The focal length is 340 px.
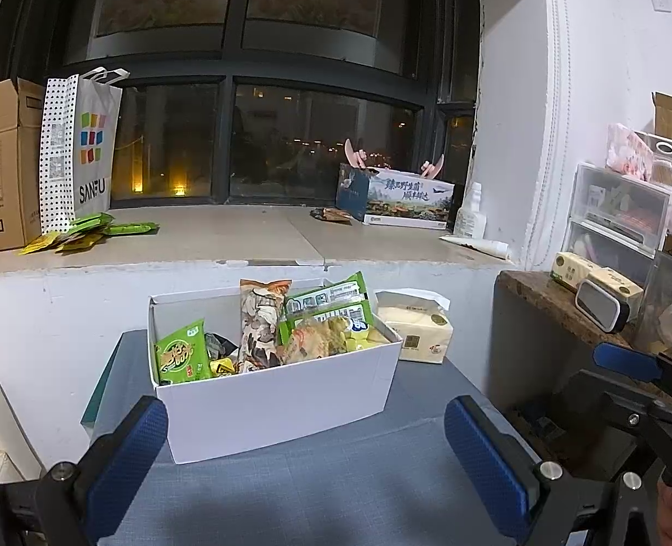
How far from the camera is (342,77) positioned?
97.5 centimetres

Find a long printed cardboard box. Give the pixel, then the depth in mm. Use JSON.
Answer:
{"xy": [403, 198], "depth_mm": 957}

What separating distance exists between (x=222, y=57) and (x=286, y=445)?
1.028 meters

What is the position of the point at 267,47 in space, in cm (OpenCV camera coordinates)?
(-20.1, -72.8, 89.1)

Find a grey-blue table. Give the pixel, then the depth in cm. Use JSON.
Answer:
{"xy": [315, 524], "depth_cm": 26.1}

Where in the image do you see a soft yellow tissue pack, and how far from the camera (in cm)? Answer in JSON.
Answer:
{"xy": [416, 335], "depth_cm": 53.8}

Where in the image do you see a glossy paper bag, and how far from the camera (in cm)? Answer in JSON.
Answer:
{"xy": [82, 152], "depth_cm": 63.0}

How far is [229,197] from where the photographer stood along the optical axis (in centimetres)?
103.4

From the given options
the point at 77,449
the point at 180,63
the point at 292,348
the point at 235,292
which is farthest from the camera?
the point at 180,63

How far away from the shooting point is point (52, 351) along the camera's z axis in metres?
0.474

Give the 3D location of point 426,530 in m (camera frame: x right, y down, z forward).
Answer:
(0.099, 0.259, 0.261)

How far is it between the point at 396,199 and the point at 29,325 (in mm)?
963

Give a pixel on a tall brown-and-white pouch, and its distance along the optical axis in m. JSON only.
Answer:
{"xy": [260, 327], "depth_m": 0.412}

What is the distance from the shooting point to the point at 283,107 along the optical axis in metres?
0.988

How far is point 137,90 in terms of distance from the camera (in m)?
0.806

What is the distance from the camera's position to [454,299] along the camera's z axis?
756 mm

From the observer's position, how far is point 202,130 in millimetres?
932

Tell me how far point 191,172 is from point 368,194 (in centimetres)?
55.6

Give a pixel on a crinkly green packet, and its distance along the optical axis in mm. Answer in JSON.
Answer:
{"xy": [181, 357], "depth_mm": 363}

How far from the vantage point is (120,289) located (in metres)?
0.494

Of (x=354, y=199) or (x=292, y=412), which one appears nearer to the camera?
(x=292, y=412)

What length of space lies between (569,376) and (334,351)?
4.161 feet

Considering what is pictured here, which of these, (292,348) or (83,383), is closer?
(292,348)
